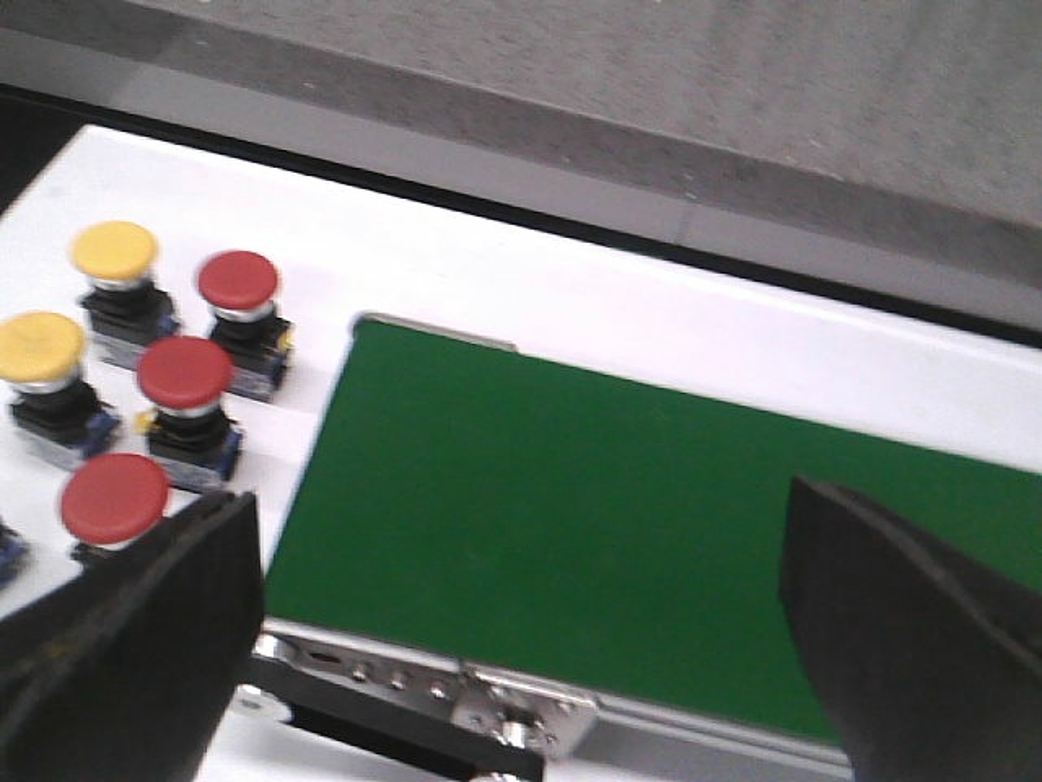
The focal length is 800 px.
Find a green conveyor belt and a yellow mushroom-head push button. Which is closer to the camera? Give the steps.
Green conveyor belt: at (505, 509), depth ≈ 33.3 cm
Yellow mushroom-head push button: at (132, 316), depth ≈ 40.0 cm
Compare the depths: 33.3 < 40.0
Closer: green conveyor belt
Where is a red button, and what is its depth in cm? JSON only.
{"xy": [114, 497], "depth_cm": 29.9}
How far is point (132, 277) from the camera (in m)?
0.378
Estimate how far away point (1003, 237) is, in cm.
51.1
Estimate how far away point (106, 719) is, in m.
0.076
